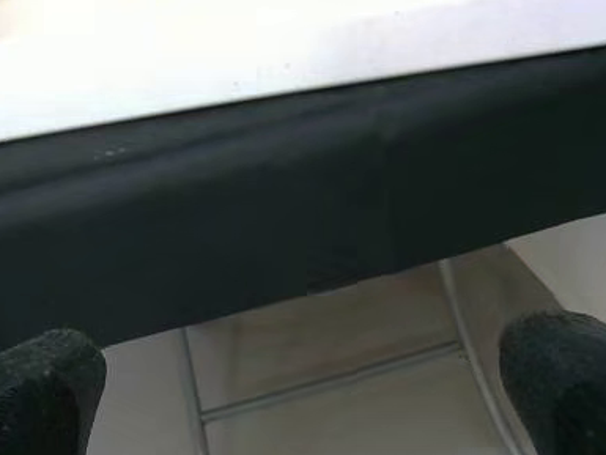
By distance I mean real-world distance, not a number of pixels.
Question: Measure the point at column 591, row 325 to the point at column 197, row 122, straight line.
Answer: About 11.2 in

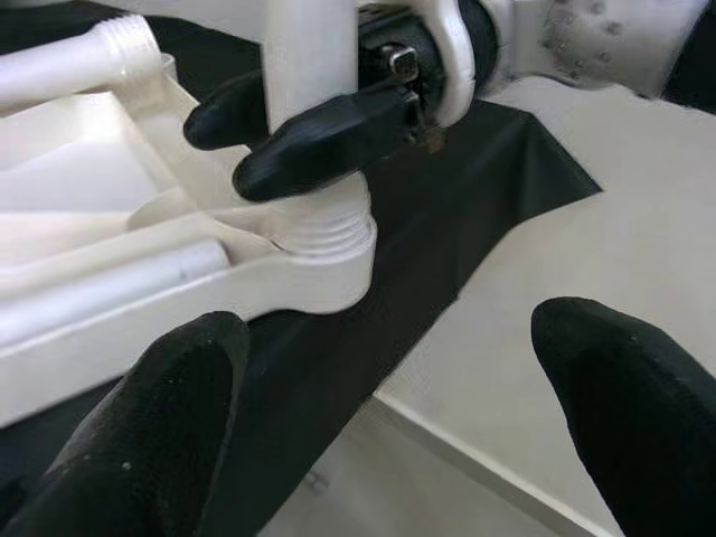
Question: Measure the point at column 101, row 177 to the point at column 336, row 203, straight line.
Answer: About 7.8 in

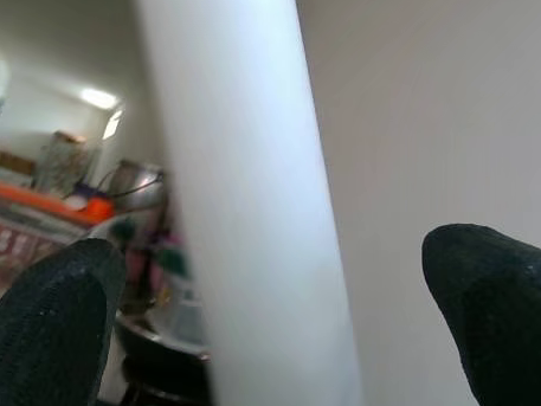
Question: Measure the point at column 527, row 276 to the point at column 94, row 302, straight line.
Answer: About 2.7 in

